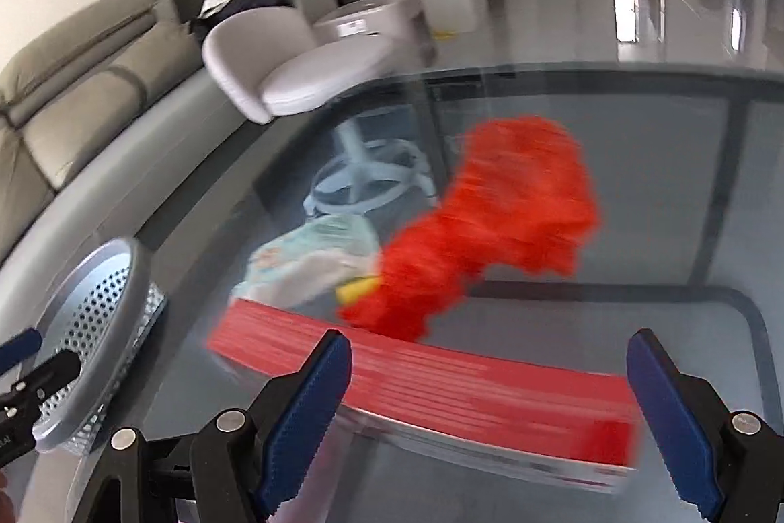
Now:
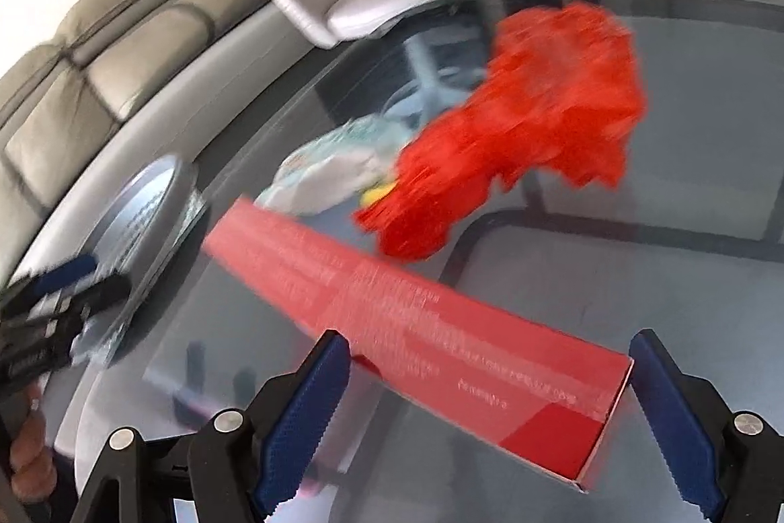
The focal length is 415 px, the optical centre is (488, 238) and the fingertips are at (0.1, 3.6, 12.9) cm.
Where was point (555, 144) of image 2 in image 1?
[523, 248]
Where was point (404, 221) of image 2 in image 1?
[390, 317]
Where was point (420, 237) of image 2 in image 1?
[405, 328]
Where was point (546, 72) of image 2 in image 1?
[515, 191]
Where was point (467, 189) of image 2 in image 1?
[447, 287]
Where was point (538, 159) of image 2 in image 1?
[507, 260]
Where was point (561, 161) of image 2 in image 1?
[527, 262]
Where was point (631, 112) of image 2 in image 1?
[587, 223]
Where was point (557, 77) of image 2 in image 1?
[526, 196]
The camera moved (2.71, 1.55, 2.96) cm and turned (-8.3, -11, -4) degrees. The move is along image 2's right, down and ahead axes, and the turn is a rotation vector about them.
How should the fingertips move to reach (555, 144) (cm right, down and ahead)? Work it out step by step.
Same point in image 1: (523, 248)
Lens distortion: small
With the camera's turn undone = (523, 248) rotated by (8.3, 11, 4) degrees = (608, 192)
Parallax in x = 608 - 555 = 53 px
Pixels from centre = 608 - 488 = 120 px
Depth = (focal length · move right - pixels from centre · move ahead) / parallax = (415 · 2.71 - 120 · 2.96) / 53 = (1124.65 - 355.2) / 53 = 769.45 / 53 = 14.5 cm
Right of the camera = (x - centre x) · depth / focal length = (555 - 488) · 14.5 / 415 = 2.3 cm
Down from the camera = (y - centre y) · depth / focal length = (144 - 238) · 14.5 / 415 = -3.3 cm
From the fingertips = (right, down, depth) - fingertips = (2.3, -3.3, 14.5) - (0.1, 3.6, 12.9) = (2.2, -6.9, 1.6) cm
Between the fingers? no
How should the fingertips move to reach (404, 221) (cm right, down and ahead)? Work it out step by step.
Same point in image 1: (390, 317)
Lens distortion: small
With the camera's turn undone = (390, 317) rotated by (8.3, 11, 4) degrees = (469, 251)
Parallax in x = 469 - 404 = 65 px
Pixels from centre = 469 - 488 = -19 px
Depth = (focal length · move right - pixels from centre · move ahead) / parallax = (415 · 2.71 - (-19) · 2.96) / 65 = (1124.65 - (-56.24)) / 65 = 1180.89 / 65 = 18.2 cm
Right of the camera = (x - centre x) · depth / focal length = (404 - 488) · 18.2 / 415 = -3.7 cm
Down from the camera = (y - centre y) · depth / focal length = (221 - 238) · 18.2 / 415 = -0.7 cm
From the fingertips = (right, down, depth) - fingertips = (-3.7, -0.7, 18.2) - (0.1, 3.6, 12.9) = (-3.8, -4.3, 5.3) cm
Between the fingers? no
